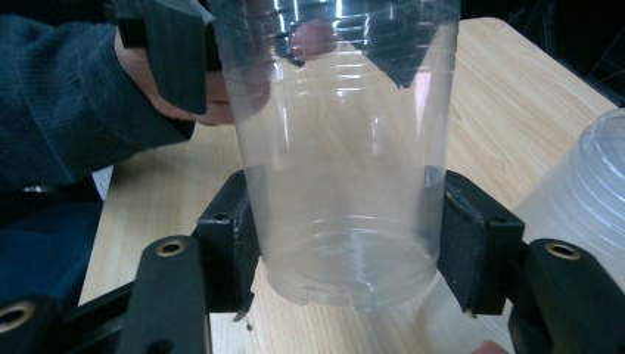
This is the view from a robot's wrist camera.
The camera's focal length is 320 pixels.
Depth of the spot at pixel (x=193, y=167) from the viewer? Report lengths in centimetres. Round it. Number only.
35
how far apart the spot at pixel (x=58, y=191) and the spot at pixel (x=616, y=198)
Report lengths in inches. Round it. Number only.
20
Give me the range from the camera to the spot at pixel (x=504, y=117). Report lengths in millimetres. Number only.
385
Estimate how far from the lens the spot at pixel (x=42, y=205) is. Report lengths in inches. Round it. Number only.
14
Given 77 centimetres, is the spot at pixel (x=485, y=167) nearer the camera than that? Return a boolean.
True
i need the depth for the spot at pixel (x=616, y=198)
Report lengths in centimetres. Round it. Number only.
10
